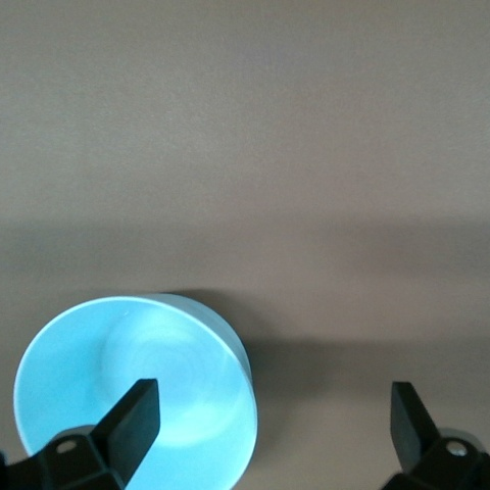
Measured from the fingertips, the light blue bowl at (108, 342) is 121 millimetres away.
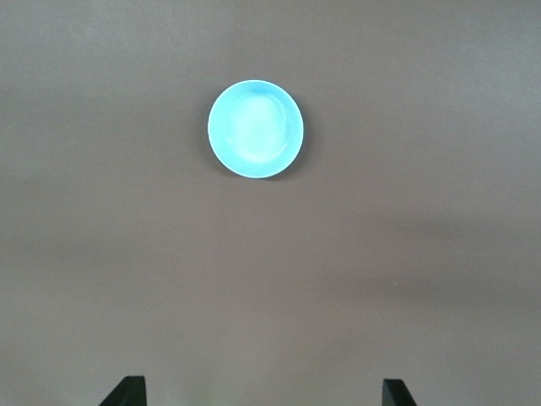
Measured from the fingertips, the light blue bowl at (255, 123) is 436 millimetres away.
